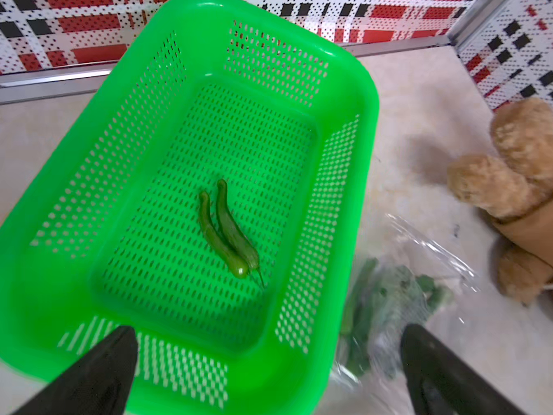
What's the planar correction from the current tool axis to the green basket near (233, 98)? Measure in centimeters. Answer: left 4.3, up 1.1
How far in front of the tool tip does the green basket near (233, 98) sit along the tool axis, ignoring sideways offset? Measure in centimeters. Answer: 33.6
